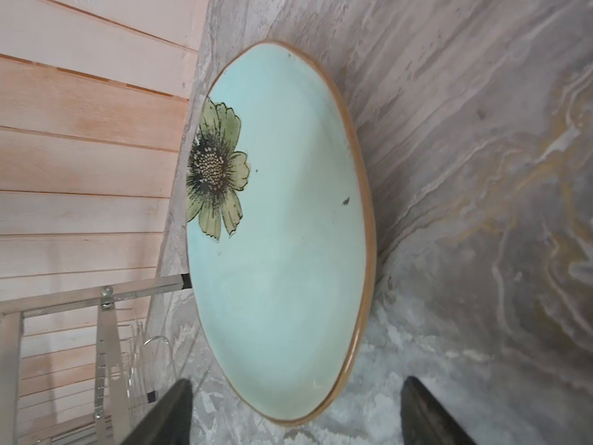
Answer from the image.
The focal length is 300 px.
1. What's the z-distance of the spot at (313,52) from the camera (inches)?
6.4 inches
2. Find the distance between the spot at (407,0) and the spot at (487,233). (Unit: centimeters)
8.8 centimeters
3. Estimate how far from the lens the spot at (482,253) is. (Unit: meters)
0.099 meters
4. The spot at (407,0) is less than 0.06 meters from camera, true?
no
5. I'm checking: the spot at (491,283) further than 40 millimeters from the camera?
yes
